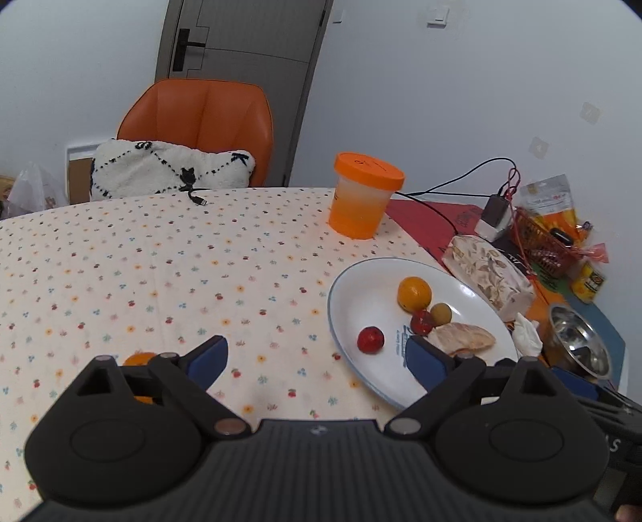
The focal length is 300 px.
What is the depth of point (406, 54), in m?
0.932
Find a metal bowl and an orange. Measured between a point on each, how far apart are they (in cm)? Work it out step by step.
Metal bowl: at (562, 345), depth ≈ 26.7 cm
Orange: at (413, 294), depth ≈ 30.2 cm
Difference in the image plane ≈ 21.2 cm
Depth difference = 30.2 - 26.7 = 3.5 cm
Distance = √(difference in the image plane² + depth difference²) = √(21.2² + 3.5²) = 21.5 cm
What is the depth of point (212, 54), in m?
1.165
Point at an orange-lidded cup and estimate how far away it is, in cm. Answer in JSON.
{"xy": [366, 184], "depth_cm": 37.8}
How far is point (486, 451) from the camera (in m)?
0.046
